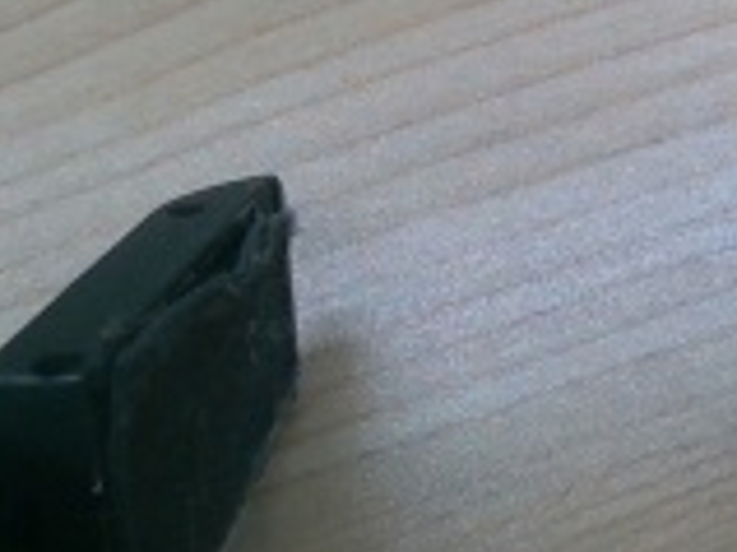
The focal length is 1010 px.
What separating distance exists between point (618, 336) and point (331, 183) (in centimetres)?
3.7

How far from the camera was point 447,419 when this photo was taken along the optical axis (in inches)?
4.11

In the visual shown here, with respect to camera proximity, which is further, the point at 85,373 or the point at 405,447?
the point at 405,447

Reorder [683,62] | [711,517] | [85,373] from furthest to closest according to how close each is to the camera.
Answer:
[683,62] → [711,517] → [85,373]

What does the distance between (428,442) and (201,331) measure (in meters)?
0.034

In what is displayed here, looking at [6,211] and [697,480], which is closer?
[697,480]

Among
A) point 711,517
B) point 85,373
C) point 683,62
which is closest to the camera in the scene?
point 85,373

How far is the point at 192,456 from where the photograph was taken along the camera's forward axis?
77 mm

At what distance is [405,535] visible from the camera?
0.101m

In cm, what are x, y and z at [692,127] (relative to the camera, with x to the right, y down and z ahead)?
(3.8, -1.7, 11.3)

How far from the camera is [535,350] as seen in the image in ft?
0.346

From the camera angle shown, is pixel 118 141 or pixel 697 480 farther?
pixel 118 141

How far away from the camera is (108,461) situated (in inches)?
2.67

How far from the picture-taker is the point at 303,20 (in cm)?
12.8

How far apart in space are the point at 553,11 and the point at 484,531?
6.3 cm

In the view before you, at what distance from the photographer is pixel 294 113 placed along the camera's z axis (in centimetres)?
12.2

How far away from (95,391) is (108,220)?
0.185 ft

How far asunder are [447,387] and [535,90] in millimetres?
38

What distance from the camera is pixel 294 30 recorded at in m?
0.127

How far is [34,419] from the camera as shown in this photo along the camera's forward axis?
0.067 meters

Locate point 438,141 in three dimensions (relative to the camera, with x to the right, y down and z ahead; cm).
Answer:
(0.8, -1.6, 11.8)

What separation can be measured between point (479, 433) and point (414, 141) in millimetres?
35

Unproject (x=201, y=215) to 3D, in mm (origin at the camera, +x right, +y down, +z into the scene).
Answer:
(-13, -5, 88)
